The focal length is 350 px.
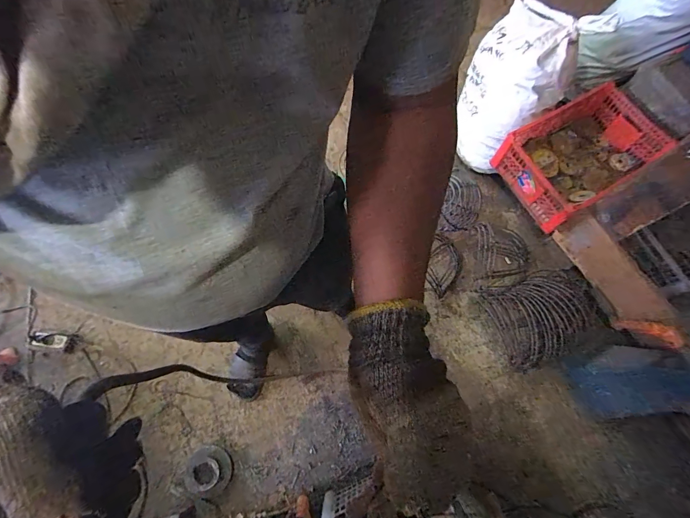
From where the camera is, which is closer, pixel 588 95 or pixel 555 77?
pixel 555 77

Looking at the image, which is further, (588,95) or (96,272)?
(588,95)

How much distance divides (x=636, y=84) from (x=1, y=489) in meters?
1.645

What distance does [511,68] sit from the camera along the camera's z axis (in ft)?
3.682

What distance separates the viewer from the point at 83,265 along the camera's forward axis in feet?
0.745

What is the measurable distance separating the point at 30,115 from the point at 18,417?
0.527 ft

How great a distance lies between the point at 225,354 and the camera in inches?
44.92

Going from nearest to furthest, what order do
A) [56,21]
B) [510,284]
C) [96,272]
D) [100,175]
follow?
1. [56,21]
2. [100,175]
3. [96,272]
4. [510,284]

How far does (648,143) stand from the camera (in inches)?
43.04

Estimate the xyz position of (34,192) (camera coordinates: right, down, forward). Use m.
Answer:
(-0.172, -0.036, 0.200)

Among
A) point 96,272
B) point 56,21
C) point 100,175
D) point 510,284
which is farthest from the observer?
point 510,284

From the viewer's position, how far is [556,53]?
103.2cm

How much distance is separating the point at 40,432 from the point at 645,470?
4.562 feet

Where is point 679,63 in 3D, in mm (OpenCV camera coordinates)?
(1040, -604, 1096)

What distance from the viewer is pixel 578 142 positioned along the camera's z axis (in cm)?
124.6

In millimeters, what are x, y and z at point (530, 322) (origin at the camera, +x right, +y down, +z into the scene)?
(582, 203, 1089)

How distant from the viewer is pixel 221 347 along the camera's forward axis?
1.155 m

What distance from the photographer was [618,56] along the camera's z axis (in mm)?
1219

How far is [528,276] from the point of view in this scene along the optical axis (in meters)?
1.190

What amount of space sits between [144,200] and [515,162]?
3.778 feet

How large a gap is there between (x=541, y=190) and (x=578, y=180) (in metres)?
0.193

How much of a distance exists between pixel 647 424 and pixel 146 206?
4.475ft

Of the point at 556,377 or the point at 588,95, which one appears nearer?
the point at 556,377
